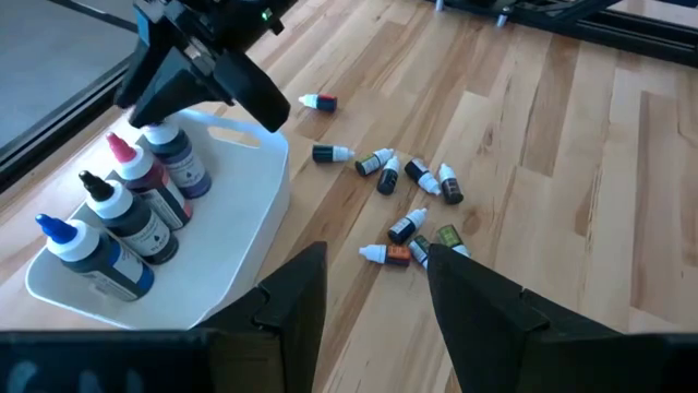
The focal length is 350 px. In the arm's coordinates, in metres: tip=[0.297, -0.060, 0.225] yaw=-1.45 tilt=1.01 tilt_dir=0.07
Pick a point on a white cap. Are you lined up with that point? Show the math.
White cap: at (73, 250)
Going straight down, the gripper lands at: (345, 391)
Error right in the picture ~ -0.196 m
Error up in the picture ~ 0.070 m
Picture right, in the arm's axes = (cos(yaw), sin(yaw)) = (cos(-1.45), sin(-1.45)) = (0.121, -0.993)
Picture up, in the arm's axes = (-sin(yaw), cos(yaw)) = (0.993, 0.121)
Move = error right * picture right + error up * picture up = -0.196 * (0.121, -0.993) + 0.070 * (0.993, 0.121) = (0.046, 0.203) m
Goal = tip + move = (0.297, -0.060) + (0.046, 0.203) = (0.343, 0.143) m
Distance to move = sqrt(0.046**2 + 0.203**2) = 0.208 m
Lined up (within 0.02 m)? 0.208 >= 0.02, so no
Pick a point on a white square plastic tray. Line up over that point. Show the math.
White square plastic tray: at (207, 276)
Going straight down, the gripper lands at: (345, 391)
Error right in the picture ~ -0.132 m
Error up in the picture ~ 0.095 m
Picture right, in the arm's axes = (cos(yaw), sin(yaw)) = (cos(-1.45), sin(-1.45)) = (0.121, -0.993)
Picture up, in the arm's axes = (-sin(yaw), cos(yaw)) = (0.993, 0.121)
Move = error right * picture right + error up * picture up = -0.132 * (0.121, -0.993) + 0.095 * (0.993, 0.121) = (0.078, 0.143) m
Goal = tip + move = (0.297, -0.060) + (0.078, 0.143) = (0.375, 0.083) m
Distance to move = sqrt(0.078**2 + 0.143**2) = 0.163 m
Already lined up (within 0.02 m)? 0.163 >= 0.02, so no
